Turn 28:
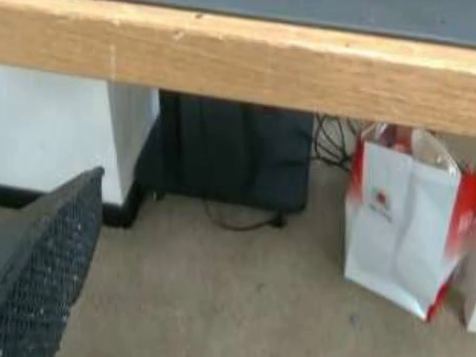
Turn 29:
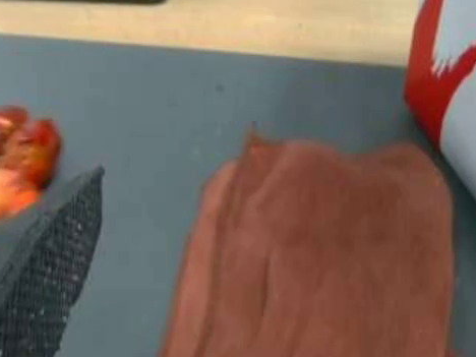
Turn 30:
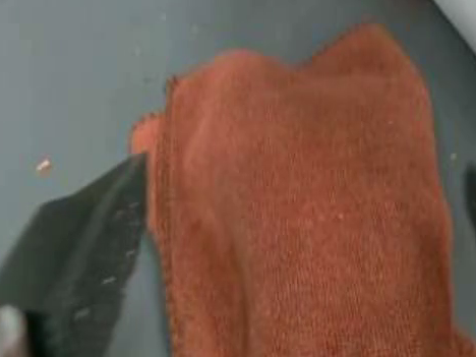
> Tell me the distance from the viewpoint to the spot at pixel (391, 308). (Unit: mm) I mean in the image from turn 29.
200 mm
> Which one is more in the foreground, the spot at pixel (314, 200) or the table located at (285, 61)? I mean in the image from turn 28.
the table located at (285, 61)
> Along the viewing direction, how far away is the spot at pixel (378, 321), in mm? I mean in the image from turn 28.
1022 mm
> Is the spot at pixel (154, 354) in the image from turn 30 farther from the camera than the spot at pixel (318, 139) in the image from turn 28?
no
